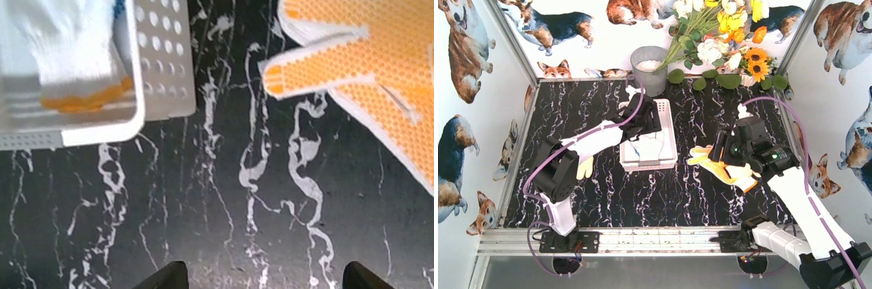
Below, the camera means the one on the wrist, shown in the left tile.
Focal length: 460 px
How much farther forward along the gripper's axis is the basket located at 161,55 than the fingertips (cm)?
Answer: To be level with the basket located at 161,55, the gripper must still advance 18.5 centimeters.
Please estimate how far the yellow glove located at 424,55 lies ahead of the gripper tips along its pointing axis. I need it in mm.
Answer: The fingertips would draw even with the yellow glove located at 424,55 after a forward move of 159 millimeters.
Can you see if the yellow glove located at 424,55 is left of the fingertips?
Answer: no
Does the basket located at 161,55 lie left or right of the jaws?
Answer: The basket located at 161,55 lies to the gripper's left.
